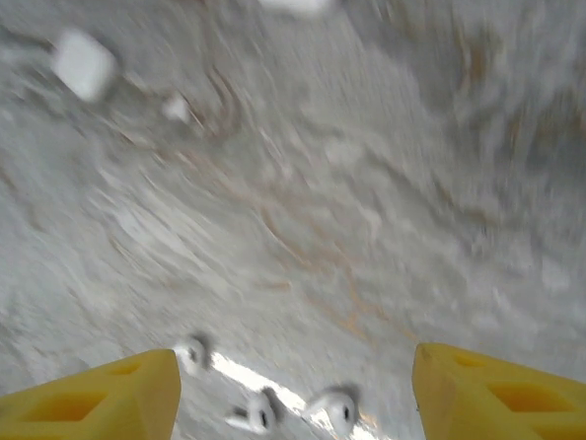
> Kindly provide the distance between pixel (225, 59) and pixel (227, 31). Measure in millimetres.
21
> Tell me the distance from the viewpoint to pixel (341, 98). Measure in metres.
0.232
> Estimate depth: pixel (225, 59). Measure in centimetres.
26.8
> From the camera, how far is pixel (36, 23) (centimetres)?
35.6
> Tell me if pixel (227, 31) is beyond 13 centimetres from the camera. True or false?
True
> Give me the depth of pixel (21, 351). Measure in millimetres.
324
